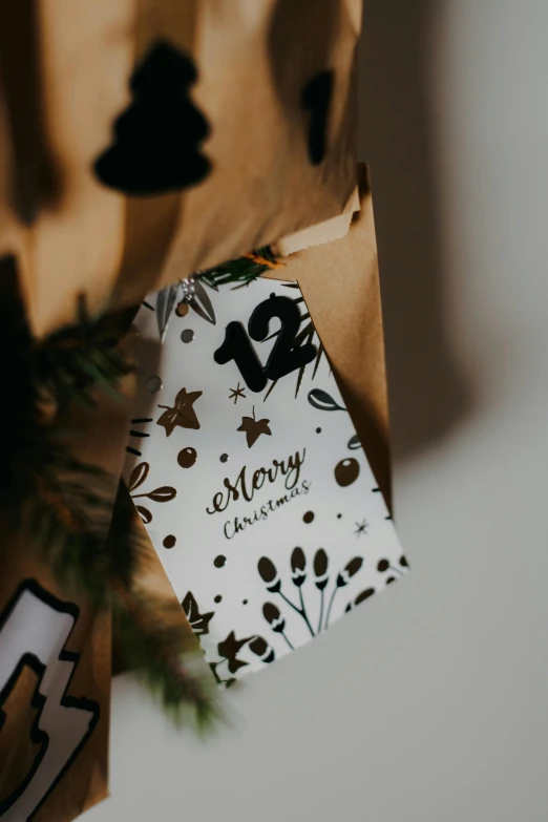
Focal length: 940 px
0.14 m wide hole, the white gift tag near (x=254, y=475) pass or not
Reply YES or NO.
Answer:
YES
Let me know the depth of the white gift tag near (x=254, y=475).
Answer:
The depth is 29.2 cm.
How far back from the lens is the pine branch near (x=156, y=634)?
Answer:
That's 25.9 cm.
